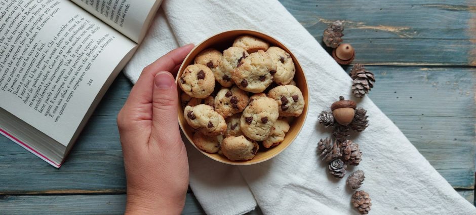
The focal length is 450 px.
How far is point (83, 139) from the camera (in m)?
0.485
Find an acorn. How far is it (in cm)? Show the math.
Position in the image: (344, 111)
Opposite edges: (342, 96), (345, 125)
Size in the image = sqrt((345 - 342)**2 + (125 - 96)**2) = 29 px
Real size ~ 3.0 cm
Distance from the camera = focal length * real size / size in the image = 450 * 3.0 / 29 = 46.6 cm
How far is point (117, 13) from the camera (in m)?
0.449
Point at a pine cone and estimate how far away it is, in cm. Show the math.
Position in the image: (361, 80)
Opposite edges: (359, 64), (362, 96)
Size in the image = sqrt((362 - 359)**2 + (96 - 64)**2) = 32 px
Real size ~ 3.3 cm
Distance from the camera = focal length * real size / size in the image = 450 * 3.3 / 32 = 46.4 cm
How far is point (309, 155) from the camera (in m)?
0.468
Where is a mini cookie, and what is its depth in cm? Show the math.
Position in the image: (259, 117)
Opposite edges: (249, 138), (268, 97)
Size in the image = sqrt((268 - 249)**2 + (138 - 97)**2) = 45 px
Real size ~ 3.9 cm
Distance from the camera = focal length * real size / size in the image = 450 * 3.9 / 45 = 39.0 cm
